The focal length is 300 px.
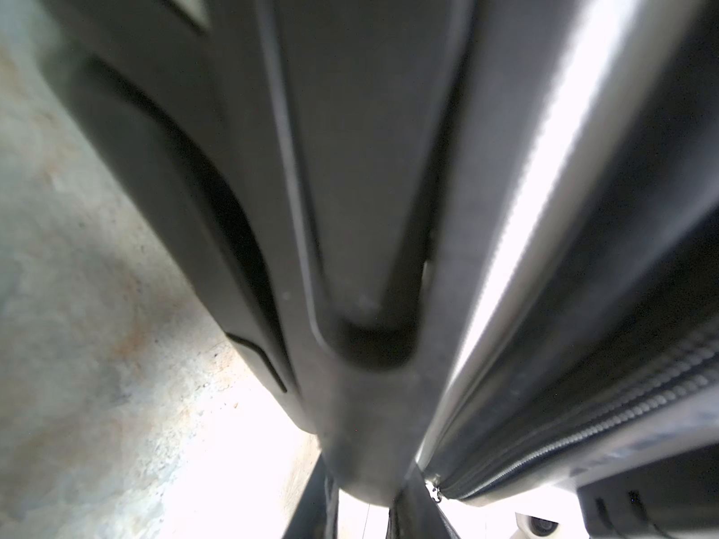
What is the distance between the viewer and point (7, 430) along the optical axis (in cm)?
5.5

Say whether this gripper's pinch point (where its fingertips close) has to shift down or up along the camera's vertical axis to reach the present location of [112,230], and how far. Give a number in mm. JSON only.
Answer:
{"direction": "up", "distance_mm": 64}

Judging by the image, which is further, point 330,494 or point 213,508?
point 213,508

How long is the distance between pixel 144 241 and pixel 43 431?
0.043 meters

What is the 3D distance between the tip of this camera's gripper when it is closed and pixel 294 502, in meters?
0.178

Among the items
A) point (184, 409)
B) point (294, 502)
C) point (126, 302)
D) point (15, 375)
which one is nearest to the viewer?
point (15, 375)

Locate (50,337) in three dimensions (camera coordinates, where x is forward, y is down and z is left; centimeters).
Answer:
(6.0, 1.3, 6.2)

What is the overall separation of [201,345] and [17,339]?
5.0 centimetres

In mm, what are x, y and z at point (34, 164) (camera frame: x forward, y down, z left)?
(55, -18, 59)

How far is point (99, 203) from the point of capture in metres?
0.067

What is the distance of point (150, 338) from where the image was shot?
83mm

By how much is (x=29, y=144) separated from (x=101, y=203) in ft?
0.048

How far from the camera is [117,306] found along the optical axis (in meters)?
0.073

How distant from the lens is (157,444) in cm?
9.0

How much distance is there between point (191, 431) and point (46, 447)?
0.046 m

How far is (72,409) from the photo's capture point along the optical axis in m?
0.066

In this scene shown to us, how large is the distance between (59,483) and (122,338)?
0.102 ft

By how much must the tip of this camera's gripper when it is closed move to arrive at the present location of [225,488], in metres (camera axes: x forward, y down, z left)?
(0.038, 0.035, 0.059)

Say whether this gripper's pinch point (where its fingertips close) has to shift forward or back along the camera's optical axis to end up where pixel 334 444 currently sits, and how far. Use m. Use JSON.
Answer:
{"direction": "back", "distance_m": 0.025}

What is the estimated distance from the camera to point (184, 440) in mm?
101

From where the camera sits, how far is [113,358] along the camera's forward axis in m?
0.074

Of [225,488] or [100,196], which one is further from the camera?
[225,488]

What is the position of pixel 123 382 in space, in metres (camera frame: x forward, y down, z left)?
(0.077, 0.027, 0.061)

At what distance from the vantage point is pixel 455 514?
0.224 m

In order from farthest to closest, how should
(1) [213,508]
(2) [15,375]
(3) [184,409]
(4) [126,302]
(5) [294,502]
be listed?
(5) [294,502] > (1) [213,508] > (3) [184,409] > (4) [126,302] > (2) [15,375]

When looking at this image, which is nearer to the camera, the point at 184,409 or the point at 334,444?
the point at 334,444
